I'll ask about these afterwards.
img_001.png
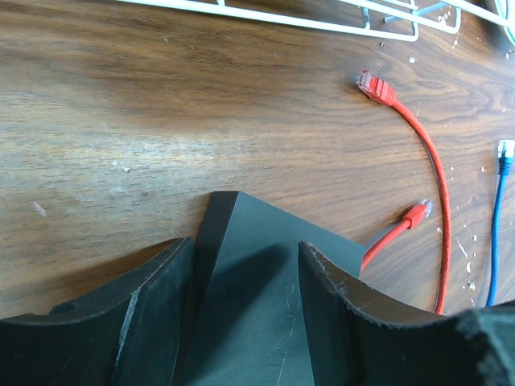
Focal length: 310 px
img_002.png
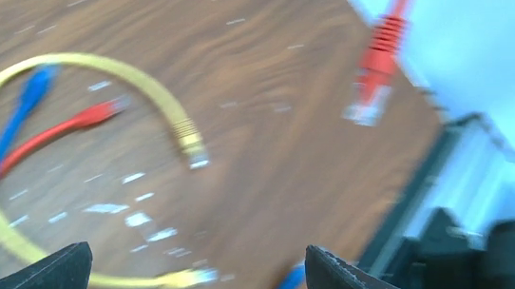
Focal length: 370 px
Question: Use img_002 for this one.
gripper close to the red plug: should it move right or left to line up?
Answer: left

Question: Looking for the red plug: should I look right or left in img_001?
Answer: right

